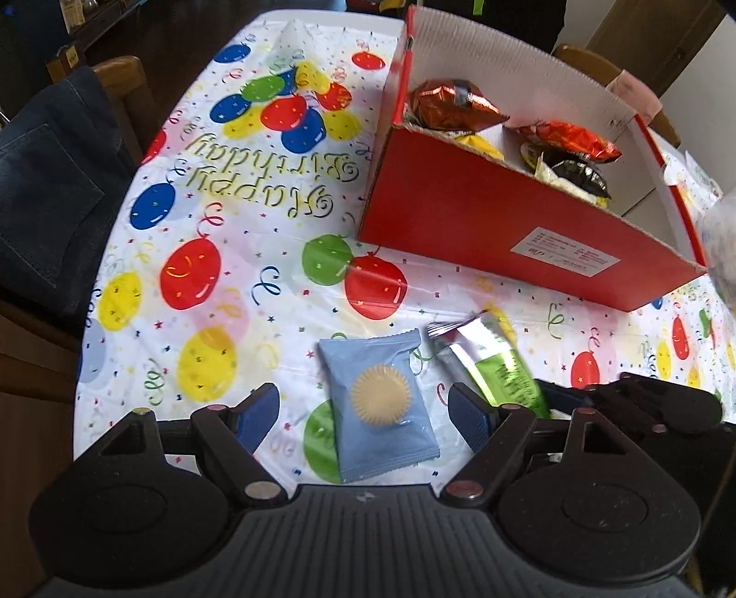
As for the spot at pixel (425, 168) and the spot at pixel (615, 194), the farther away is the spot at pixel (615, 194).
From the look of it, the spot at pixel (520, 121) is 13 inches from the camera.
The distance between the lens and the spot at pixel (134, 367) is 7 inches.
